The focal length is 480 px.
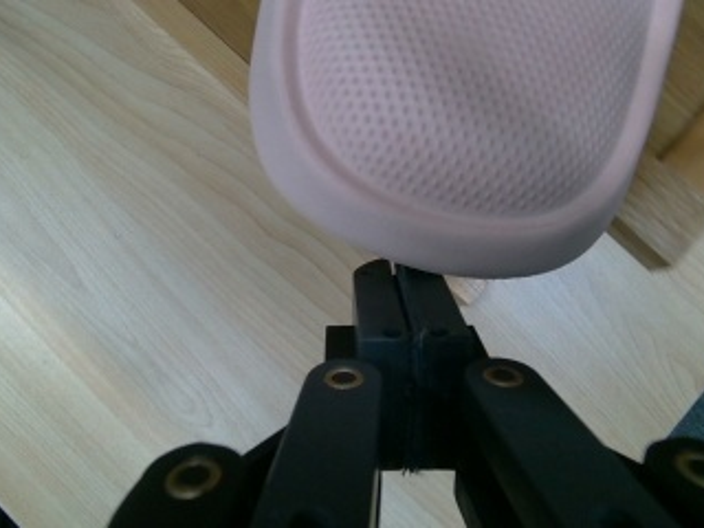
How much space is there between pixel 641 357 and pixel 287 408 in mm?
232

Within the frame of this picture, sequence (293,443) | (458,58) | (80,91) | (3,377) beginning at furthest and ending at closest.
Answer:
1. (80,91)
2. (3,377)
3. (458,58)
4. (293,443)

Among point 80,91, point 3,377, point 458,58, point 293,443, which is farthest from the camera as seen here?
point 80,91

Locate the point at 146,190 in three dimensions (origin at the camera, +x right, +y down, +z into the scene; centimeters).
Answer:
(-13.4, -4.8, 31.0)

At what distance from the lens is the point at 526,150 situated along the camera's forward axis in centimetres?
8.5

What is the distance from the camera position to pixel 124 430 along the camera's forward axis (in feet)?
0.96

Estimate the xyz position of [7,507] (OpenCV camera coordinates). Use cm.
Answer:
(-20.5, 14.5, 28.4)

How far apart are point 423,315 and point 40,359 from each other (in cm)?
29.6

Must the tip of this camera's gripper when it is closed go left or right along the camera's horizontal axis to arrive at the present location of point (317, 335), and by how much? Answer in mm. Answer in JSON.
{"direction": "left", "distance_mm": 31}

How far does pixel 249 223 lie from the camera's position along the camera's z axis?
0.31m

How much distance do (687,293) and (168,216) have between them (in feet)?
1.14

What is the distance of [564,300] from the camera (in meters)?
0.31

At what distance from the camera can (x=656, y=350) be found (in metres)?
0.31

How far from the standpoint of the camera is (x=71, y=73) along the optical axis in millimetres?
318

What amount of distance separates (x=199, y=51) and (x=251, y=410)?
239mm

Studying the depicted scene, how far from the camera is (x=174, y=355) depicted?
299 millimetres

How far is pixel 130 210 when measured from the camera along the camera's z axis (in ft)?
1.01

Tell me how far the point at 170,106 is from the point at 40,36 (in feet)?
0.33

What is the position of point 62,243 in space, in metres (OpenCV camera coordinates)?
(-0.184, -0.013, 0.304)

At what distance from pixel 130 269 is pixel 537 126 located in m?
0.28

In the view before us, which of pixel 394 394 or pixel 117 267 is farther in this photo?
pixel 117 267

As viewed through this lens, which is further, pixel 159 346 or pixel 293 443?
pixel 159 346

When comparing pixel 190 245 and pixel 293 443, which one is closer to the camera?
pixel 293 443

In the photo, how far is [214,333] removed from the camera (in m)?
0.30

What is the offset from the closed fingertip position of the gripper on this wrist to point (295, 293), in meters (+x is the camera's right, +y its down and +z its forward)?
(-0.045, 0.013, 0.194)

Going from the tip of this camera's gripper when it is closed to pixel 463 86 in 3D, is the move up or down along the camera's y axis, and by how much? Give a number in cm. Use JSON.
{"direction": "up", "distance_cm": 3.7}

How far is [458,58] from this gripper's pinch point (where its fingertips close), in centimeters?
5.2
